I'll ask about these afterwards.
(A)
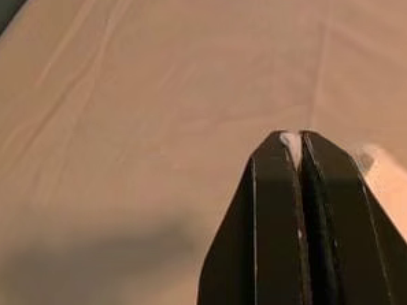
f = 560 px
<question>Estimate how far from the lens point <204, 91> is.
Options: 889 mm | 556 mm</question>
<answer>556 mm</answer>
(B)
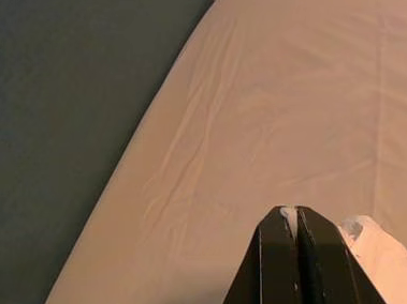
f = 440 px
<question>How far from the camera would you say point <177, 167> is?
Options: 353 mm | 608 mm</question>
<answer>608 mm</answer>
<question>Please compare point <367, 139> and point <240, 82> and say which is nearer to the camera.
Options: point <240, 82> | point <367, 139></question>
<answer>point <367, 139></answer>
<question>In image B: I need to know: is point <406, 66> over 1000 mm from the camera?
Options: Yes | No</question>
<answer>No</answer>
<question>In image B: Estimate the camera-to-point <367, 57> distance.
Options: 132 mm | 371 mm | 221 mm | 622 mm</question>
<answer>622 mm</answer>
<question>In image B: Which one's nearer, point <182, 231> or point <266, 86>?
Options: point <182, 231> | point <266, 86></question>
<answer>point <182, 231></answer>
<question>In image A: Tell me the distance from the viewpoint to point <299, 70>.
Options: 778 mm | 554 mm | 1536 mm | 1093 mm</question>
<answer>554 mm</answer>
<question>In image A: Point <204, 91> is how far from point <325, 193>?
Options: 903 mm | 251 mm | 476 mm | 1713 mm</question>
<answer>476 mm</answer>
